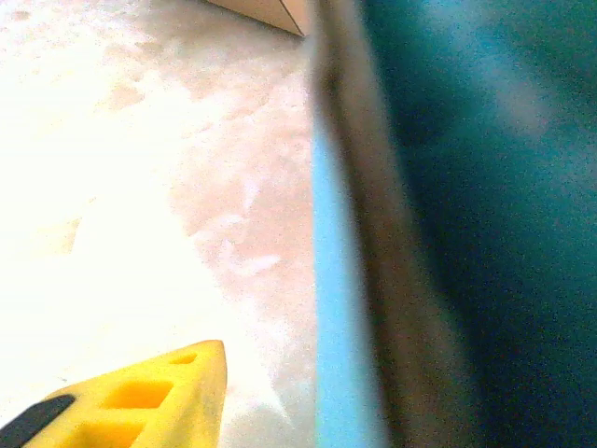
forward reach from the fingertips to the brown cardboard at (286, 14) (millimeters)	168
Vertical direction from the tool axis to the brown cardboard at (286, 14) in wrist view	up
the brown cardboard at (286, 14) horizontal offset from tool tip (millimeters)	5 to the left
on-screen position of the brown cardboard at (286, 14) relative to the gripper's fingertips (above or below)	above
